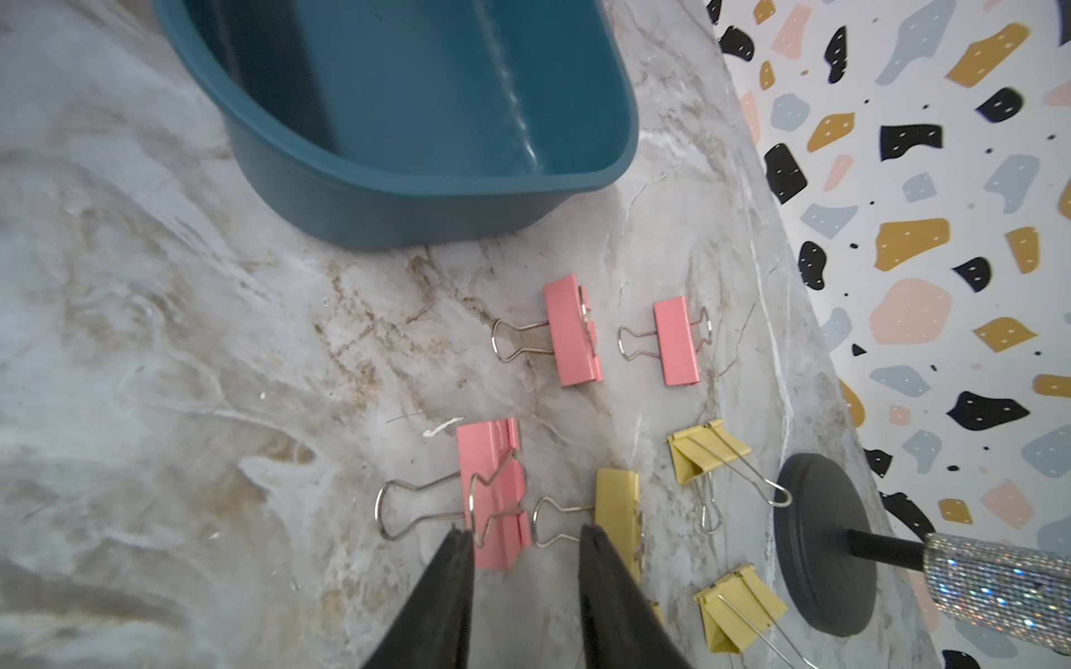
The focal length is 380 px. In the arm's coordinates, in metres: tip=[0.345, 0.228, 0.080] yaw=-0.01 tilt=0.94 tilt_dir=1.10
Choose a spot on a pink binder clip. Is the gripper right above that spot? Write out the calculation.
Pink binder clip: at (492, 493)
Where the gripper would land: (442, 519)
Error right in the image: about 0.015 m
Error up in the image: about 0.010 m
Image right, in the arm's axes = (cos(yaw), sin(yaw)) = (cos(-0.01), sin(-0.01)) = (1.000, -0.010)
Image up, in the arm's axes = (-sin(yaw), cos(yaw)) = (0.010, 1.000)
Move = error right * image right + error up * image up = 0.015 * (1.000, -0.010) + 0.010 * (0.010, 1.000) = (0.015, 0.010) m
Goal = tip + move = (0.345, 0.228) + (0.015, 0.010) = (0.360, 0.238) m
Distance to move = sqrt(0.015^2 + 0.010^2) = 0.018 m
Lined up (within 0.02 m)? 0.018 < 0.02, so yes
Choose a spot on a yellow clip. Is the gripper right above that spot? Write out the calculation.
Yellow clip: at (617, 504)
Where the gripper would land: (442, 519)
Error right in the image: about 0.081 m
Error up in the image: about 0.004 m
Image right, in the arm's axes = (cos(yaw), sin(yaw)) = (cos(-0.01), sin(-0.01)) = (1.000, -0.010)
Image up, in the arm's axes = (-sin(yaw), cos(yaw)) = (0.010, 1.000)
Move = error right * image right + error up * image up = 0.081 * (1.000, -0.010) + 0.004 * (0.010, 1.000) = (0.081, 0.003) m
Goal = tip + move = (0.345, 0.228) + (0.081, 0.003) = (0.426, 0.231) m
Distance to move = sqrt(0.081^2 + 0.003^2) = 0.081 m
Lined up (within 0.02 m)? 0.081 >= 0.02, so no
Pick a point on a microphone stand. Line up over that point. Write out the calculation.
Microphone stand: at (822, 550)
Where the gripper would land: (442, 519)
Error right in the image: about 0.259 m
Error up in the image: about -0.026 m
Image right, in the arm's axes = (cos(yaw), sin(yaw)) = (cos(-0.01), sin(-0.01)) = (1.000, -0.010)
Image up, in the arm's axes = (-sin(yaw), cos(yaw)) = (0.010, 1.000)
Move = error right * image right + error up * image up = 0.259 * (1.000, -0.010) + (-0.026) * (0.010, 1.000) = (0.259, -0.029) m
Goal = tip + move = (0.345, 0.228) + (0.259, -0.029) = (0.604, 0.199) m
Distance to move = sqrt(0.259^2 + (-0.029)^2) = 0.261 m
Lined up already (within 0.02 m)? 0.261 >= 0.02, so no
